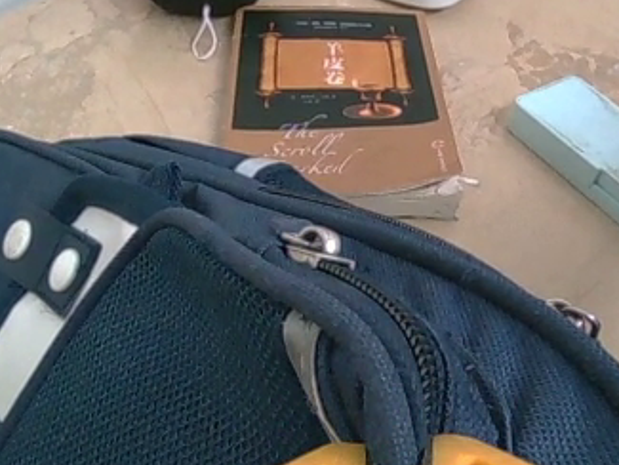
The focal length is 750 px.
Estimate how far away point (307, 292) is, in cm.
10.6
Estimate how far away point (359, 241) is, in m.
0.139
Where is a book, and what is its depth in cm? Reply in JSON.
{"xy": [334, 92], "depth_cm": 51.2}
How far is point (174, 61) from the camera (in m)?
0.545
